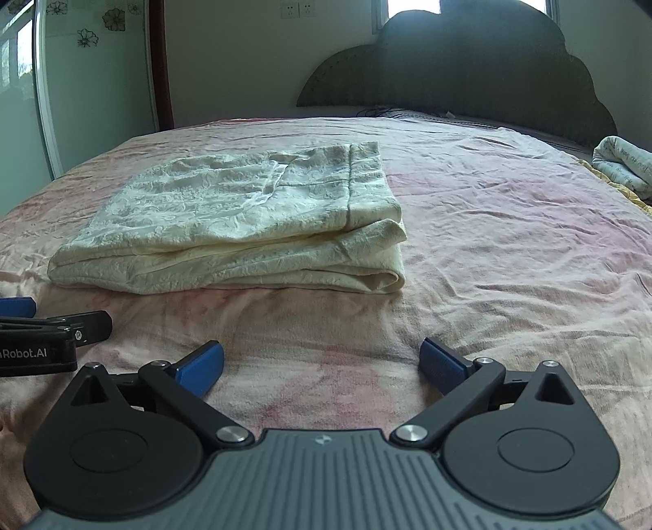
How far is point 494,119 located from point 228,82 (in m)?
1.386

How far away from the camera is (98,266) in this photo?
160mm

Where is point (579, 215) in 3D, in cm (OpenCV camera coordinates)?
(31.2, -7.7, 27.4)

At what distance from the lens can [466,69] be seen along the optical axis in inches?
44.20

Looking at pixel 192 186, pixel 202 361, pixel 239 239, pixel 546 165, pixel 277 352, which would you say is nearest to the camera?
pixel 202 361

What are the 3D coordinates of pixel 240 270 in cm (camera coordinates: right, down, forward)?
(-4.6, -0.4, 15.8)

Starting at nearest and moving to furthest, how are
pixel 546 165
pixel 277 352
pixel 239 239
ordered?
pixel 277 352
pixel 239 239
pixel 546 165

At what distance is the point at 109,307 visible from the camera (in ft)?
0.524

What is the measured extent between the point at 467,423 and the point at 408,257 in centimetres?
15.3

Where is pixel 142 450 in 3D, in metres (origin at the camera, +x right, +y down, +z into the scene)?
(-0.037, 0.035, 0.045)

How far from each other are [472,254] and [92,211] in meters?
0.414

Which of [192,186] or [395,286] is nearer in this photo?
[395,286]

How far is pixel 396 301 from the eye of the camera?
0.166 metres

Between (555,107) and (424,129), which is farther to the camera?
(555,107)

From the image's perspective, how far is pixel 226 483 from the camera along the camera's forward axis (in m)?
0.042

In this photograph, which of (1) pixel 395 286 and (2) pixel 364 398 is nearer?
(2) pixel 364 398

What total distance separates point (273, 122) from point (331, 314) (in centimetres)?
66.8

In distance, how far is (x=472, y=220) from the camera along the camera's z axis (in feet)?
0.811

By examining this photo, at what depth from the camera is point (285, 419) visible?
11.4cm

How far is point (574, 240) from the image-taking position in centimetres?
22.3

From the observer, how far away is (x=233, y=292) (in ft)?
0.559

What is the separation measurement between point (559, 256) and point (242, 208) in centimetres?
25.3

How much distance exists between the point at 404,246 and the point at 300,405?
13.6cm
